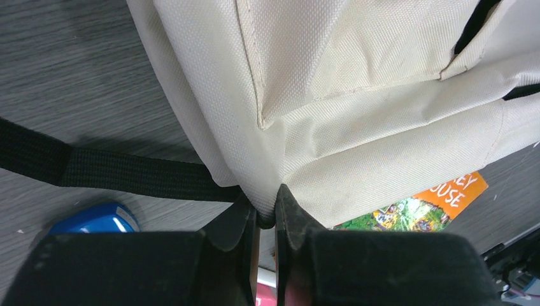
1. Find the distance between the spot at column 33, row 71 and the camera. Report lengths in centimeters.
15.0
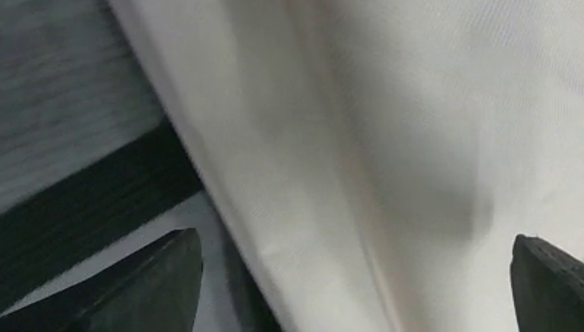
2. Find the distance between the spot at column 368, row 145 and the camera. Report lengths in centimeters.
14.5
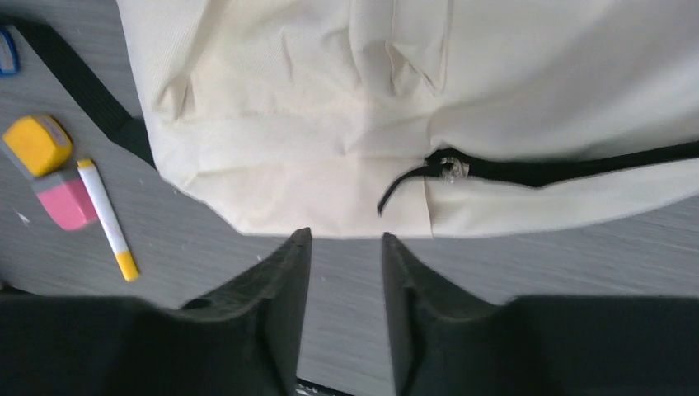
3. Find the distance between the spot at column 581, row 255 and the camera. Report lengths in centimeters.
25.5
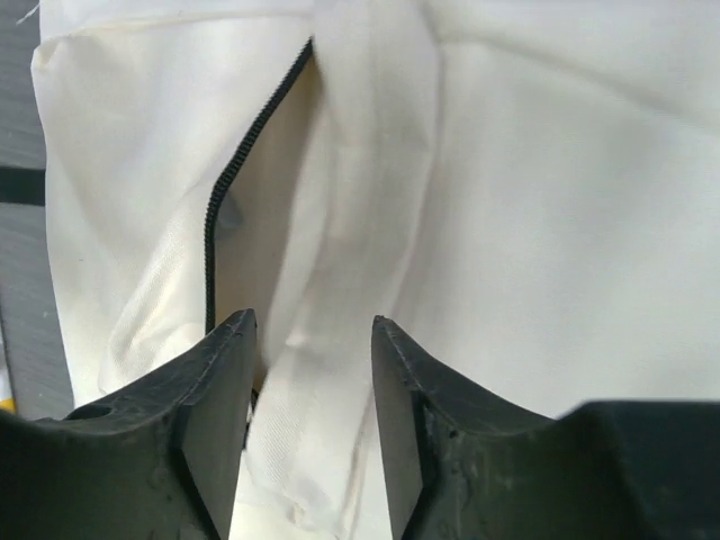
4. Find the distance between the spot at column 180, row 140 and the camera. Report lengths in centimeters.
18.0
